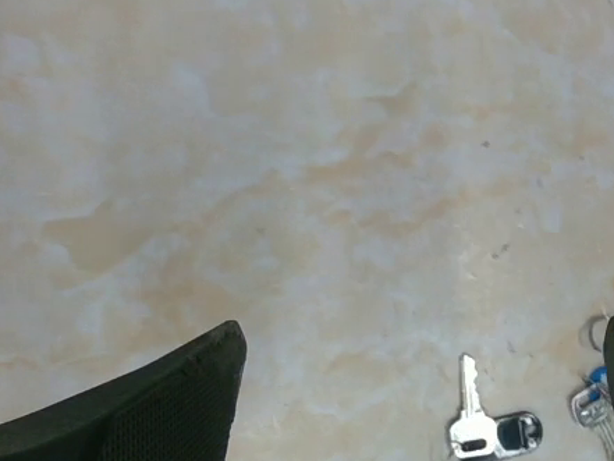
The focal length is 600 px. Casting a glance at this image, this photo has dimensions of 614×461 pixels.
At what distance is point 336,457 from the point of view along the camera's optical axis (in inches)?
11.54

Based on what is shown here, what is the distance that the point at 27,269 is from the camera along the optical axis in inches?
11.03

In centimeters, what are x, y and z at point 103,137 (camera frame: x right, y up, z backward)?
(-8.5, 4.0, -28.1)

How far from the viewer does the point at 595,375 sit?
30.1 centimetres

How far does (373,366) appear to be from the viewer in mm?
294

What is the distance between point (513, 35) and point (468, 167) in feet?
0.236

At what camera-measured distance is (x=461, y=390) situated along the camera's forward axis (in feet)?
0.976

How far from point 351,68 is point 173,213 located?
10.5 centimetres

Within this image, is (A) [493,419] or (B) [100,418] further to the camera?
(A) [493,419]

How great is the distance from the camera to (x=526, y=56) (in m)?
0.297

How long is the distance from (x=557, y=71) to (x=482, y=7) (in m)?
0.051

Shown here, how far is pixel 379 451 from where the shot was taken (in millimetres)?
295

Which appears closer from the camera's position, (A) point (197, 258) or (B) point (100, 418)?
(B) point (100, 418)

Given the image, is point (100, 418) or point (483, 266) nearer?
point (100, 418)

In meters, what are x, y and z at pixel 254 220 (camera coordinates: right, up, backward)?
(-0.023, 0.004, -0.287)

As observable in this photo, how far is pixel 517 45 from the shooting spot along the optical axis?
0.971ft

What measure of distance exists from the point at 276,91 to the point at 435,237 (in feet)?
0.335

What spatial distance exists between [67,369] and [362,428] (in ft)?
0.442

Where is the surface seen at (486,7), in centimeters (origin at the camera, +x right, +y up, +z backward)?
(9.0, 11.2, -29.4)

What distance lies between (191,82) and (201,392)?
190 millimetres

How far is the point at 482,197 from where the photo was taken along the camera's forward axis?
29.6 cm
